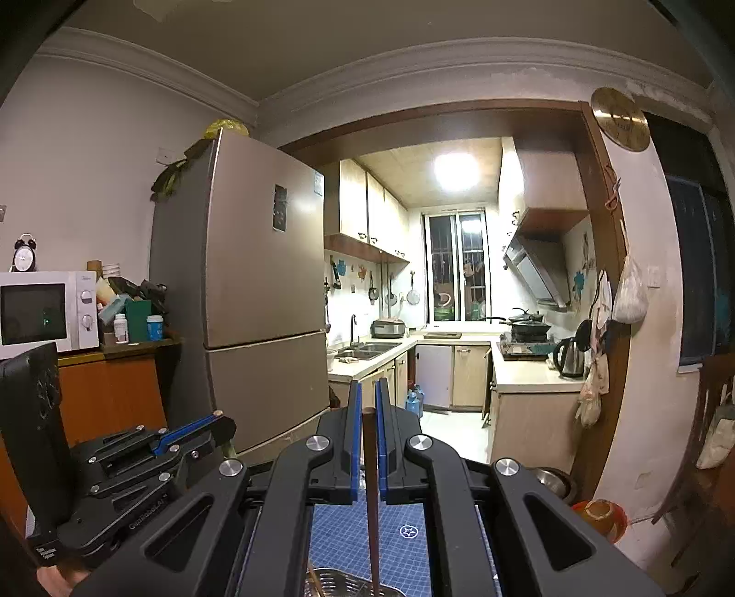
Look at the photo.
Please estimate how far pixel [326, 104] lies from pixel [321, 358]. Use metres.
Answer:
1.371 m.
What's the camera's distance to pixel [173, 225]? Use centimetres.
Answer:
84.8 cm.
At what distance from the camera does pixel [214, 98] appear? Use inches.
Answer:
44.3 in.
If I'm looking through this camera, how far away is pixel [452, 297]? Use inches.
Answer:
130.6 in.
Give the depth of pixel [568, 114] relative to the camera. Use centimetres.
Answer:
80.3 cm.
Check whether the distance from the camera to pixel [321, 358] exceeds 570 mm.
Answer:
Yes.
